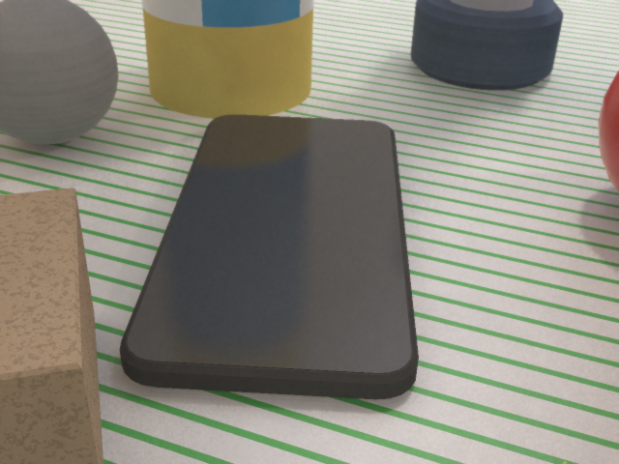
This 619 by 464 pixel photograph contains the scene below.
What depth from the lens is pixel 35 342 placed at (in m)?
0.142

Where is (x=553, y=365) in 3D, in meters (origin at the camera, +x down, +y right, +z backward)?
(0.035, 0.064, -0.203)

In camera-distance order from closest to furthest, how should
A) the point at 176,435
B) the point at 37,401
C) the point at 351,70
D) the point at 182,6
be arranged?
1. the point at 37,401
2. the point at 176,435
3. the point at 182,6
4. the point at 351,70

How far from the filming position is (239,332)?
19.8 cm

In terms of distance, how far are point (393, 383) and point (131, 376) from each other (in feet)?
0.212

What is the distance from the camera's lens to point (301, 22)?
33.0 centimetres

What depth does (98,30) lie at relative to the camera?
290 mm

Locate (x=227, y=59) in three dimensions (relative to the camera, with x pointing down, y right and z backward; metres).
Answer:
(-0.072, -0.034, -0.320)

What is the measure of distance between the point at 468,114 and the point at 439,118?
1.5cm

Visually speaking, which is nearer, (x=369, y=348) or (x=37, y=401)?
(x=37, y=401)

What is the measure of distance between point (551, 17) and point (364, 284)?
210 millimetres

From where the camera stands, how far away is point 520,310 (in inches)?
8.76

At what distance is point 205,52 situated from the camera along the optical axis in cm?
31.9

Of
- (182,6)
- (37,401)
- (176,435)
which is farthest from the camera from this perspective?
(182,6)

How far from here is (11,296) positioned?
0.505 feet

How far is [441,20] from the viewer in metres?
0.362

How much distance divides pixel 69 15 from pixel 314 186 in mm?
110

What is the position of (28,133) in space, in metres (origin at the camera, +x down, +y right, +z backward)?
(-0.036, -0.104, -0.286)

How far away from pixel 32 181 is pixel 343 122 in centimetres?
12.2

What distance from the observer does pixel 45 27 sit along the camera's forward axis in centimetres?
27.3

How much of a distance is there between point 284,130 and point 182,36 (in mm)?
60

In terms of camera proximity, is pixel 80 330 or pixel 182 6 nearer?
pixel 80 330
